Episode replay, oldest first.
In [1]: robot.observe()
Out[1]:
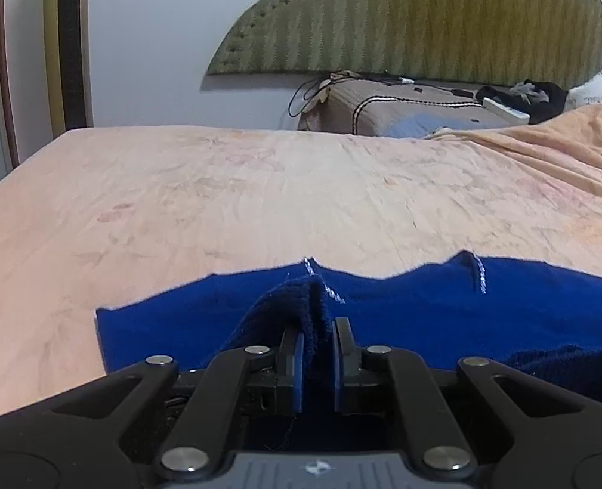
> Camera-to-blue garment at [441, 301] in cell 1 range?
It's roughly 380 mm from the lens.
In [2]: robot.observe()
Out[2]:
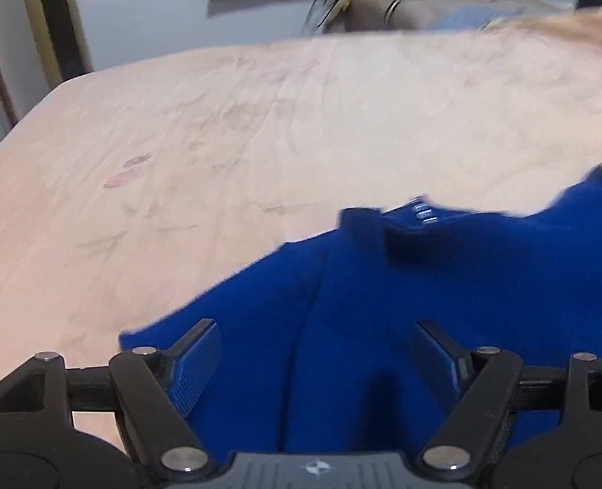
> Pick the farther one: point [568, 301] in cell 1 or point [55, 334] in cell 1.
I think point [568, 301] in cell 1.
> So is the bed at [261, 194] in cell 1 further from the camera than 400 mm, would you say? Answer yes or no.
yes
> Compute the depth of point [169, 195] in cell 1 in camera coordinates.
The camera is 551 mm from point [169, 195] in cell 1.
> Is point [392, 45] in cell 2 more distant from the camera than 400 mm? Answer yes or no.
yes
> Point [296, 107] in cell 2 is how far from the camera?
It's about 432 mm away.
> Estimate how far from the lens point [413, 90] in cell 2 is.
Roughly 447 mm.
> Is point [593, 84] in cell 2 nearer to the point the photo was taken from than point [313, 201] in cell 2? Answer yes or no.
no
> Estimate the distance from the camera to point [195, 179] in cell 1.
Approximately 601 mm.
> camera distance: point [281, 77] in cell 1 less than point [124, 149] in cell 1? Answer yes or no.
no
